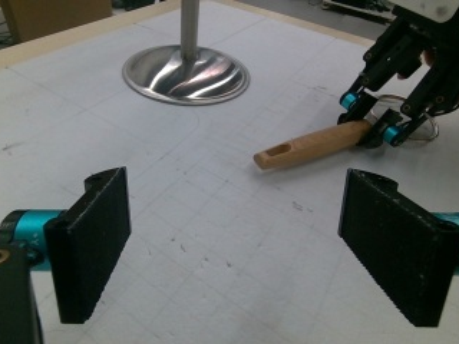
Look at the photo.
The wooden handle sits 26.5 cm from the camera.
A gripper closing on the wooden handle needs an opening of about 2.1 cm.
